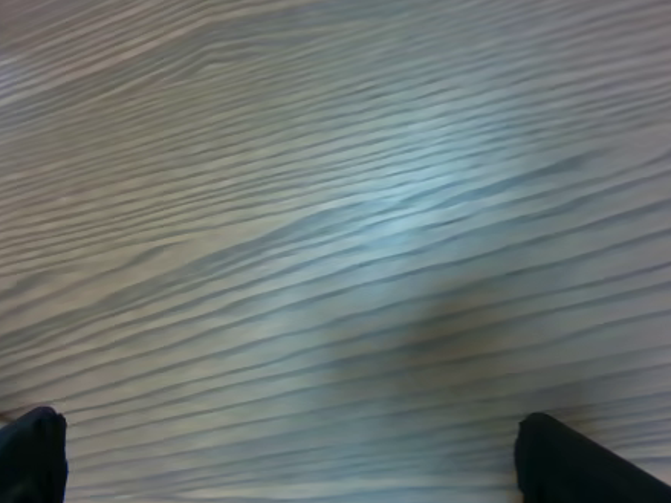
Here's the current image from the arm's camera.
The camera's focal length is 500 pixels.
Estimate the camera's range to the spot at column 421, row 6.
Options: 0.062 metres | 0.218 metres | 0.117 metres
0.218 metres
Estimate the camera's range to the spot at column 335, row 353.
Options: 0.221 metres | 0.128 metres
0.221 metres
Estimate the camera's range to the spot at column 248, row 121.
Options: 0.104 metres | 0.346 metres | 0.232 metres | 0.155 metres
0.232 metres
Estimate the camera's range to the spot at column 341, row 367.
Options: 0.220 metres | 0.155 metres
0.220 metres
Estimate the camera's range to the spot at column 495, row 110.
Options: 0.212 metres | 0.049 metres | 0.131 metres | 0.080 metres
0.212 metres
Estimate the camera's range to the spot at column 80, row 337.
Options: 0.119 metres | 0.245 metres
0.245 metres
